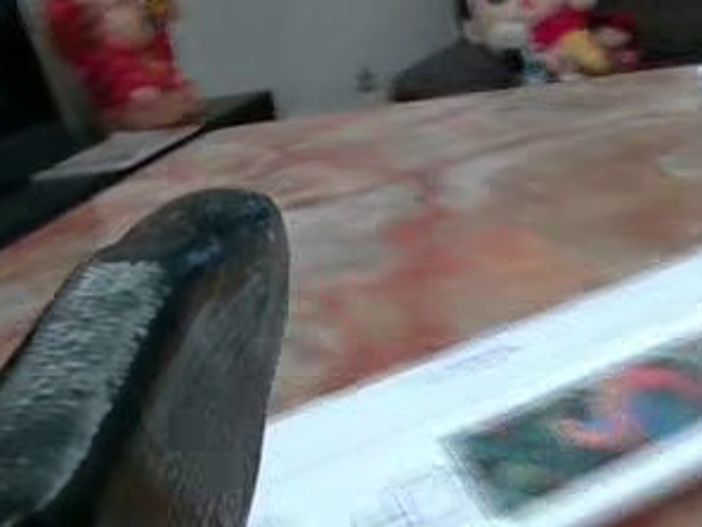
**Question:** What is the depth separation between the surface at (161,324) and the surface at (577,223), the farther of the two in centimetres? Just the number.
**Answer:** 48

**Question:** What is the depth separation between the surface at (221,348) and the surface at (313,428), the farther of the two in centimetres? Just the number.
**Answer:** 25

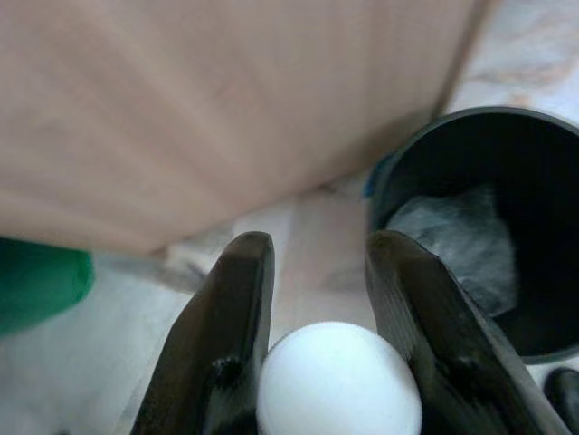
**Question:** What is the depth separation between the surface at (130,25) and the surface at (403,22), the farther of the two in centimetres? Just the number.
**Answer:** 10

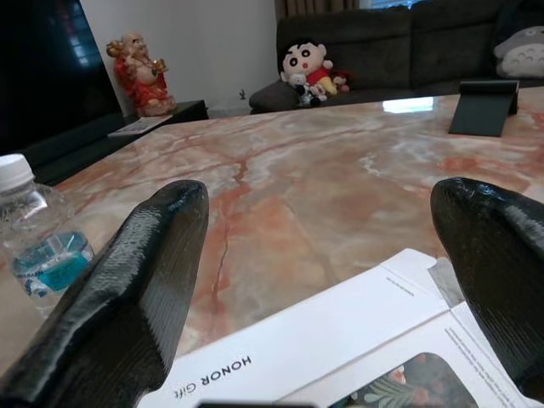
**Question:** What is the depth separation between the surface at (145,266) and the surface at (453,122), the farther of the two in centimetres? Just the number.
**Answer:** 44

